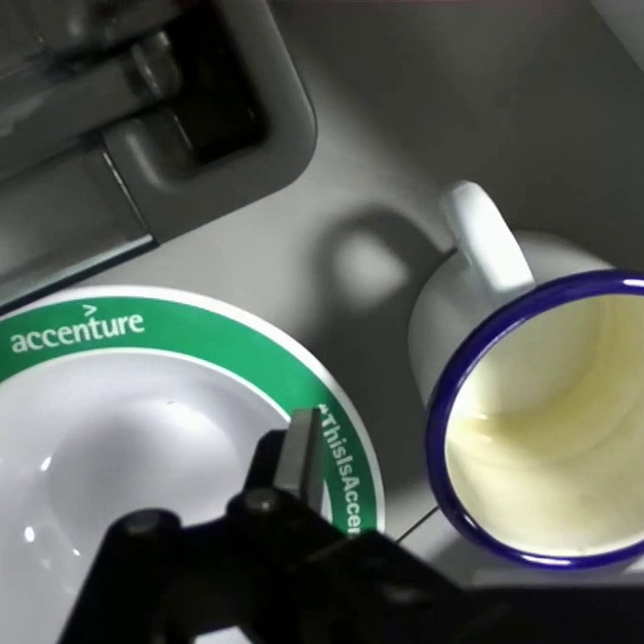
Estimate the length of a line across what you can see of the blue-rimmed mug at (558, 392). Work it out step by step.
True span: about 8.6 cm
Endpoints: (485, 547), (618, 268)
Span in the image = sqrt((618 - 485)^2 + (547 - 268)^2) = 309 px
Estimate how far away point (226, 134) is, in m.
0.156
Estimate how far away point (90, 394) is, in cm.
20.5
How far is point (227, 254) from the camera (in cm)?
22.9
